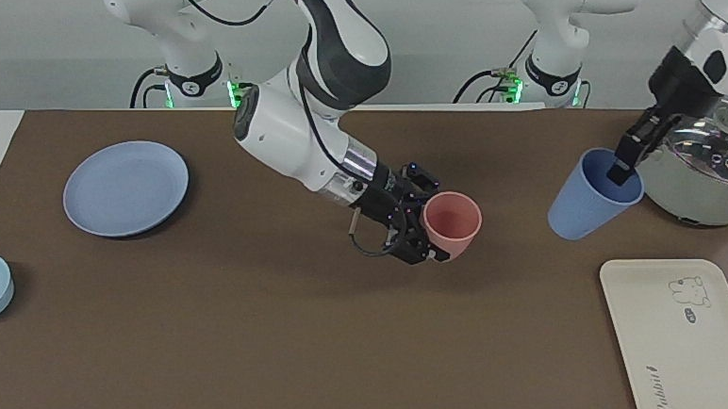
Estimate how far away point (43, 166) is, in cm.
113.8
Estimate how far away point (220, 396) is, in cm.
88.1
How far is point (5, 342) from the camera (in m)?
0.924
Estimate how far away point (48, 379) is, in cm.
89.5
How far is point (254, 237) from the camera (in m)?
1.052
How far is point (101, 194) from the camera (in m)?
1.093
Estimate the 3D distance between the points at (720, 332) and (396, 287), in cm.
54.0
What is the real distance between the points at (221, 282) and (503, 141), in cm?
63.2
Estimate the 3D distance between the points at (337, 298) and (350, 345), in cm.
8.8
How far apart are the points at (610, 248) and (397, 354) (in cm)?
44.0
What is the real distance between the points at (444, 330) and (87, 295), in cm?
60.3
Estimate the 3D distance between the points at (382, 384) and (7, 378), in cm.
57.8
